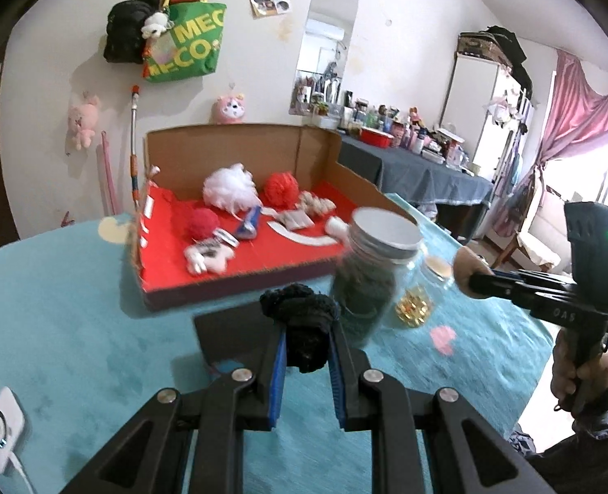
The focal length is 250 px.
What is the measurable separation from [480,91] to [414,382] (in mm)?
2082

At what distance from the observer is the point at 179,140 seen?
0.351 meters

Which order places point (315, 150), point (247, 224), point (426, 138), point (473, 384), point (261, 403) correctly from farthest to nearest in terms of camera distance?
point (426, 138)
point (315, 150)
point (247, 224)
point (473, 384)
point (261, 403)

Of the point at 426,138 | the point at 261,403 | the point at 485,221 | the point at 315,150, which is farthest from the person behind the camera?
the point at 485,221

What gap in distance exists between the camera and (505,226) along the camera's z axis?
1896mm

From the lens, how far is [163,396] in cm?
6.0

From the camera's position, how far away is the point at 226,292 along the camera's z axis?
0.246 meters

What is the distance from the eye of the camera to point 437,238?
0.462 m

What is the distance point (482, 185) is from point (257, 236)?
1583 mm

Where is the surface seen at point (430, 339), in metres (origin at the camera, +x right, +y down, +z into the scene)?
(0.146, 0.104, 0.247)

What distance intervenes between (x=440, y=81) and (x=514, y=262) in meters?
1.843

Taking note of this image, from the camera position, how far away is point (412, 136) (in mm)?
1294

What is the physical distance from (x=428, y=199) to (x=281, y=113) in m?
0.879

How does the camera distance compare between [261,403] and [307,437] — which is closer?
[261,403]

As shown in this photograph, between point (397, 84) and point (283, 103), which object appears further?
point (397, 84)

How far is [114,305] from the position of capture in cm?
21.1

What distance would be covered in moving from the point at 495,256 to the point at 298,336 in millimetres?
2713

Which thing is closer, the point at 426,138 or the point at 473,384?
the point at 473,384

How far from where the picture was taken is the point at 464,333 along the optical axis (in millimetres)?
259

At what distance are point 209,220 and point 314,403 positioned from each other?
256 mm

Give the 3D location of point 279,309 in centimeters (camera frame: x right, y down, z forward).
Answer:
(-1.2, 2.9, 11.6)

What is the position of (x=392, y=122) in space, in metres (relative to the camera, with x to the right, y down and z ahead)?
(0.489, -0.705, 1.223)

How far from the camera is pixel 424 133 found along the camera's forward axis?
1.230m
